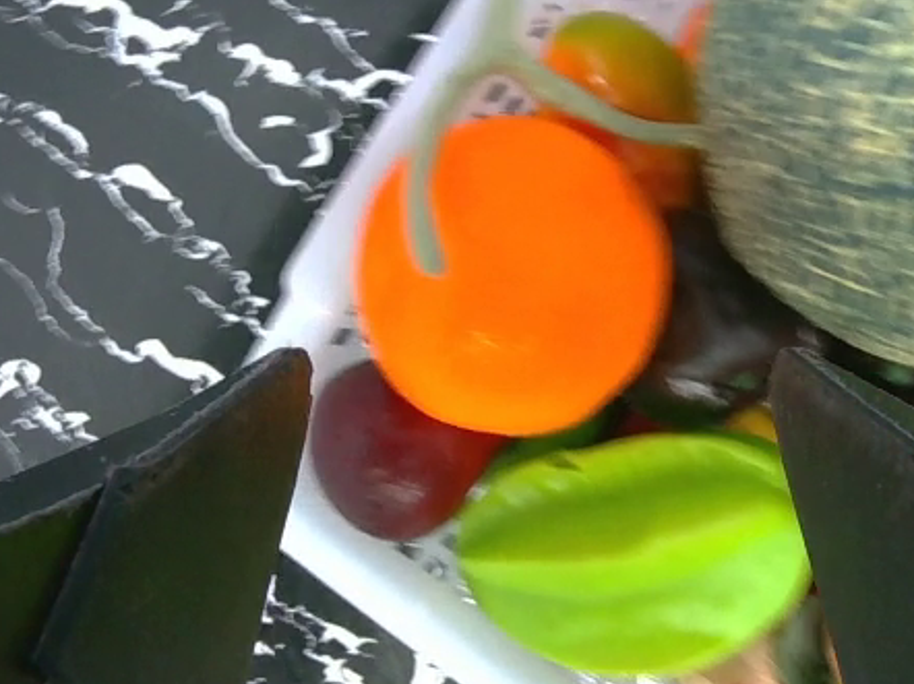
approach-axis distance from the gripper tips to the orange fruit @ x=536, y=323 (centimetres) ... 2.2
